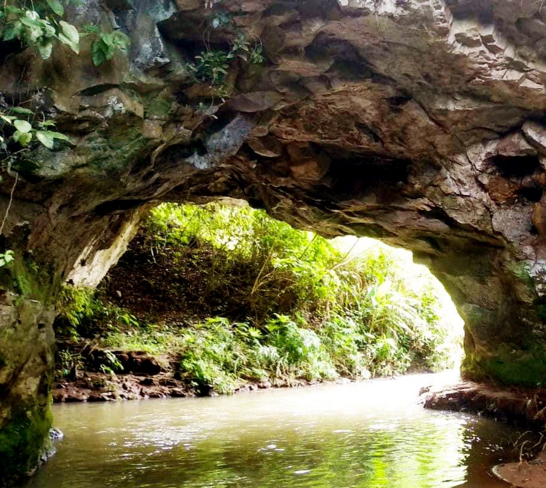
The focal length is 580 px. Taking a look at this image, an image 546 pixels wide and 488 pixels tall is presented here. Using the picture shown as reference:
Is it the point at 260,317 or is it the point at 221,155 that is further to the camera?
the point at 260,317

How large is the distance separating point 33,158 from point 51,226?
3.31 feet

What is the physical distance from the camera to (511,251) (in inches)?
237

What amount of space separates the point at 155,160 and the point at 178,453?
2.62 m

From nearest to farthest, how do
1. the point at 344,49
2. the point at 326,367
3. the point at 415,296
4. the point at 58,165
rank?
1. the point at 58,165
2. the point at 344,49
3. the point at 326,367
4. the point at 415,296

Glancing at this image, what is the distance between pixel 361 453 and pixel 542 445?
1873 mm

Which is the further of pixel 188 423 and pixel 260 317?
pixel 260 317

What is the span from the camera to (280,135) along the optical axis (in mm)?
6121

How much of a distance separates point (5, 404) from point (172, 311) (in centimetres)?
733

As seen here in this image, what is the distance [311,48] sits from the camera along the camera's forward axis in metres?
5.01

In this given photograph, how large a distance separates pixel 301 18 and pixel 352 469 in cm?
356

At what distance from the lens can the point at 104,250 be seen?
8977mm

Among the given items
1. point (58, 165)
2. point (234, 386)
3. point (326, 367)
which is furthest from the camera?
point (326, 367)

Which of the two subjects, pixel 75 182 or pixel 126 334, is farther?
pixel 126 334

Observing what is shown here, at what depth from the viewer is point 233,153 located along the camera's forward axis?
18.2 feet

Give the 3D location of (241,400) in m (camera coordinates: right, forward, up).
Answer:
(-0.47, 8.68, -2.34)

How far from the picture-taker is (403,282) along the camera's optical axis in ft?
48.8

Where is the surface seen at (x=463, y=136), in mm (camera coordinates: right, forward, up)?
(1907, 5816, 1079)

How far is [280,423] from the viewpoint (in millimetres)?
6668

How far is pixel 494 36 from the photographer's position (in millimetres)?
4781

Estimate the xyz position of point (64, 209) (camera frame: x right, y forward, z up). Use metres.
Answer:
(-1.77, 4.94, 0.29)

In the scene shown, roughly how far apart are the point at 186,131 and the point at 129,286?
23.4 ft

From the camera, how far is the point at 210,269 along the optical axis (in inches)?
488
